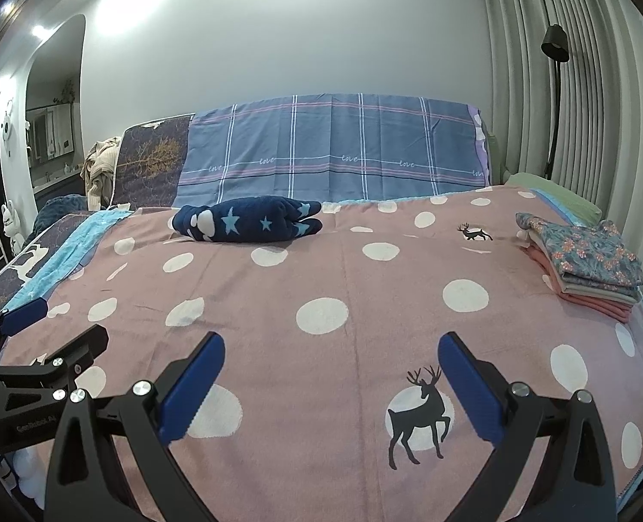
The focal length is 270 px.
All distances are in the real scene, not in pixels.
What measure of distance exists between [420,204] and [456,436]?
79.6 cm

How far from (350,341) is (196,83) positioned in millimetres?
1468

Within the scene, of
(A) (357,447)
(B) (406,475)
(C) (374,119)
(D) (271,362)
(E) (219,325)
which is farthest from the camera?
(C) (374,119)

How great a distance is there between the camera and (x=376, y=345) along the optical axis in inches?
11.24

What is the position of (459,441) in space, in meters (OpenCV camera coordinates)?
(0.120, 0.161, 0.169)

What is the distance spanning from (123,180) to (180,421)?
4.840 ft

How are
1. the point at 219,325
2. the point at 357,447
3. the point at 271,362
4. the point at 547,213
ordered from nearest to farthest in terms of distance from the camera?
the point at 357,447 < the point at 271,362 < the point at 219,325 < the point at 547,213

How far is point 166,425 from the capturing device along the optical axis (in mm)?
59

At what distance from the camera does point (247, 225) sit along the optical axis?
51.6 centimetres

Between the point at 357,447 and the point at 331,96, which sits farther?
the point at 331,96

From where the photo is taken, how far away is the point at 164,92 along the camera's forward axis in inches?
41.59

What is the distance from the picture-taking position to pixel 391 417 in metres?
0.207

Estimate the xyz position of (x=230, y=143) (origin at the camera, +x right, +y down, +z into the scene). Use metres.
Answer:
(-0.425, -0.541, 1.078)

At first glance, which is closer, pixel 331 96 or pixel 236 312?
pixel 236 312

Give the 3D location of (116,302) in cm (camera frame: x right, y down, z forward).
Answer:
(-37.0, 7.5, 36.4)

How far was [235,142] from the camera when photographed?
1075 millimetres

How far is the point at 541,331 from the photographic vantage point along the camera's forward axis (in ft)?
0.785

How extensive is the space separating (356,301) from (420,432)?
0.200 m

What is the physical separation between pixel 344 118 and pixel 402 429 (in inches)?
45.75

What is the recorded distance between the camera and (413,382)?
0.237 metres

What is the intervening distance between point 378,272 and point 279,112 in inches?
39.28

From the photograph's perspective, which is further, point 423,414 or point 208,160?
point 208,160

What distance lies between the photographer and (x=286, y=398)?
23.5 centimetres
